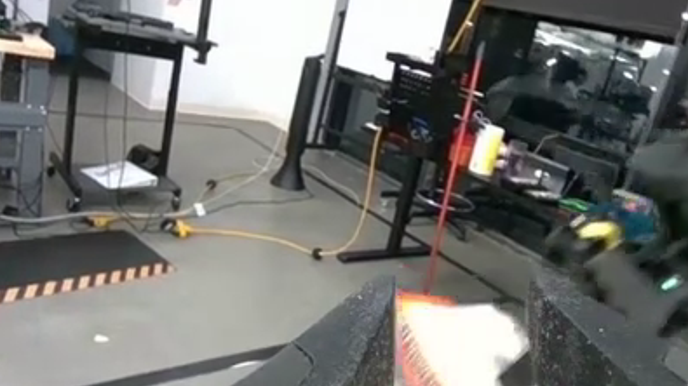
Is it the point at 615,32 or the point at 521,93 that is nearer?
the point at 615,32

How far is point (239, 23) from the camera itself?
16.069 feet

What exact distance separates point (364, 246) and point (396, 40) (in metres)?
1.57

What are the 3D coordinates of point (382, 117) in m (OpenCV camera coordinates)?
(0.207, -0.391, 2.917)

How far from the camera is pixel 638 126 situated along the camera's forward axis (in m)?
3.31

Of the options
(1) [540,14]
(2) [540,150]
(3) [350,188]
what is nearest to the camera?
(2) [540,150]

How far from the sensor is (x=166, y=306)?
2375 mm

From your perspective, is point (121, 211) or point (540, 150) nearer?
point (540, 150)

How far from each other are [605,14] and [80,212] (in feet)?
10.28

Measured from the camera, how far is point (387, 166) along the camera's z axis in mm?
4499

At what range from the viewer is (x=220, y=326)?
2.32m

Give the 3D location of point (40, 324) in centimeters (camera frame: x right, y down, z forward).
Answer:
(-105.5, 46.3, 209.4)

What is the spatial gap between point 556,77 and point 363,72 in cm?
143.8

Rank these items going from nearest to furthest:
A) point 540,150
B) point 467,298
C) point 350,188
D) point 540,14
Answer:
point 540,150 → point 467,298 → point 540,14 → point 350,188

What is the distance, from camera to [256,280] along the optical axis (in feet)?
8.99

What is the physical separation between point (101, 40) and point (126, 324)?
4.661ft

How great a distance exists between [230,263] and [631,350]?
284.9 centimetres

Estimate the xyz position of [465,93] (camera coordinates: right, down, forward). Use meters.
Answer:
(0.562, -0.457, 2.530)

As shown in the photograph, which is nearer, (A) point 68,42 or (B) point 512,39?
(A) point 68,42

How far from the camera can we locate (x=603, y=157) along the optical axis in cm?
248.8

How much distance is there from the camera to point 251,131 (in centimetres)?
527.3

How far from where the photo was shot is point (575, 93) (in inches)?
139.98

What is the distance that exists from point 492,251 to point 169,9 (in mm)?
2508
